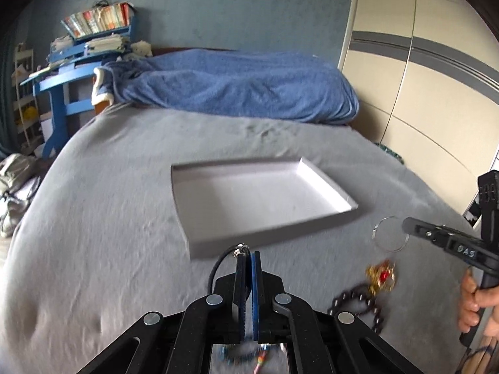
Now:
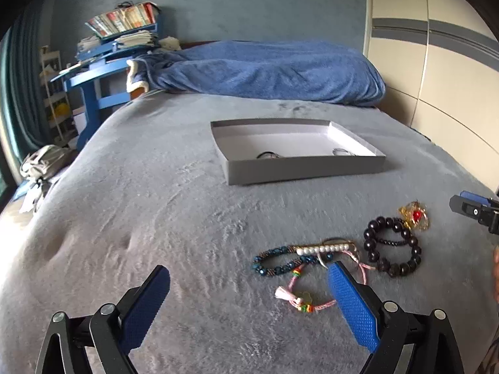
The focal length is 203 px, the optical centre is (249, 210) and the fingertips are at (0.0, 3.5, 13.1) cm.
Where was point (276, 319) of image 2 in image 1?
out of view
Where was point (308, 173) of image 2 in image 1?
[273, 239]
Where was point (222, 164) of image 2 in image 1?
[183, 233]
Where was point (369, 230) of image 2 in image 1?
[333, 308]
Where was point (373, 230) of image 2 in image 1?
[337, 307]
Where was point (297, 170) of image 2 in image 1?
[262, 239]
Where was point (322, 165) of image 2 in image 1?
[289, 231]
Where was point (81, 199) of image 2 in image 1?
[45, 265]
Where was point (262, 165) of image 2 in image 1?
[223, 240]
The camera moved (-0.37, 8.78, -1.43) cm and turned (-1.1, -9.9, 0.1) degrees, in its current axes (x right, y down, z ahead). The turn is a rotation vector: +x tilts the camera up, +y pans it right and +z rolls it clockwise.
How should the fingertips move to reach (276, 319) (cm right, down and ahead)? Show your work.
In image 1: out of view, so can't triangulate
Estimated depth ≈ 13.8 cm
Right of the camera ≈ 2.0 cm
Down from the camera ≈ 8.3 cm
From the fingertips = (right, down, depth) - fingertips = (2.0, 8.3, 13.8) - (0.0, 3.5, 13.1) = (2.0, 4.8, 0.7) cm
Between the fingers? no
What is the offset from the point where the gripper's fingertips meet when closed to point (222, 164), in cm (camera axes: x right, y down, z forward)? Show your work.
In image 1: (183, 233)
Lens distortion: small
With the camera's turn undone = (183, 233) rotated by (1.1, 9.9, -0.1) degrees = (220, 228)
Parallax in y = 228 - 164 = 64 px
Pixels from centre = 228 - 210 = 18 px
Depth = (focal length * move down - pixels from centre * move ahead) / parallax = (203 * 8.78 - 18 * (-1.43)) / 64 = (1782.34 - (-25.74)) / 64 = 1808.08 / 64 = 28.3 cm
Right of the camera ≈ -3.9 cm
Down from the camera ≈ -6.5 cm
From the fingertips = (right, down, depth) - fingertips = (-3.9, -6.5, 28.3) - (0.0, 3.5, 13.1) = (-3.9, -10.0, 15.2) cm
Between the fingers? no
